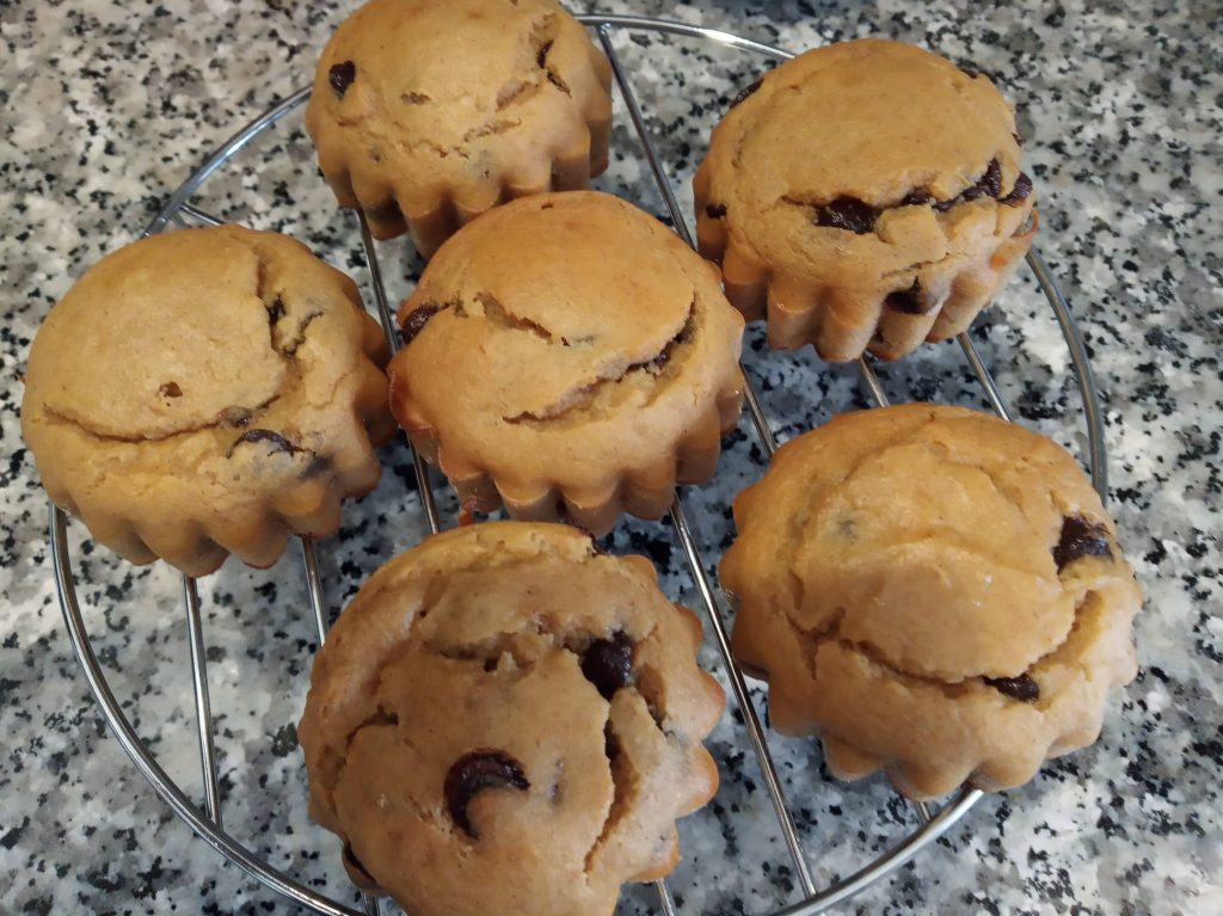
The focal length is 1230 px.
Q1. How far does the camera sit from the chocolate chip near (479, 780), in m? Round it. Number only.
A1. 0.20

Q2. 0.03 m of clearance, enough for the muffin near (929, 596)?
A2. No.

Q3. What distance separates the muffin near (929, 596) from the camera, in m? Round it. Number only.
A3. 0.21

